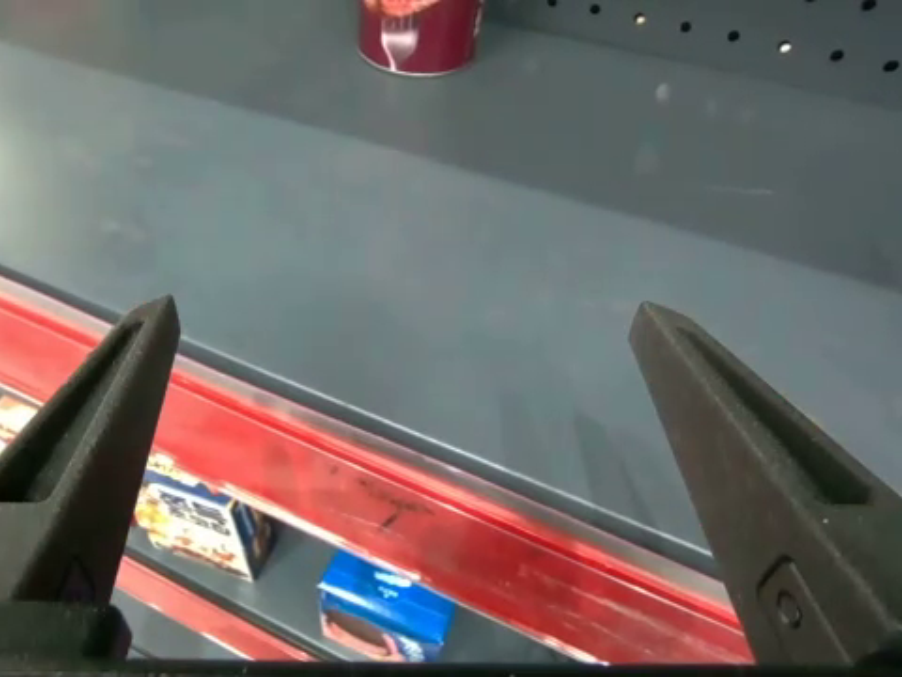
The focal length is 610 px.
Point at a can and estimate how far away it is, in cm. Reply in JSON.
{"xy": [416, 31], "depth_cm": 31.7}
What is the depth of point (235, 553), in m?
0.490
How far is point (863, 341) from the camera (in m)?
0.225
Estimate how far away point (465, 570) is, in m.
0.198
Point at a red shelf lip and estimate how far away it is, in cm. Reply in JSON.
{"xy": [600, 598], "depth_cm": 18.2}
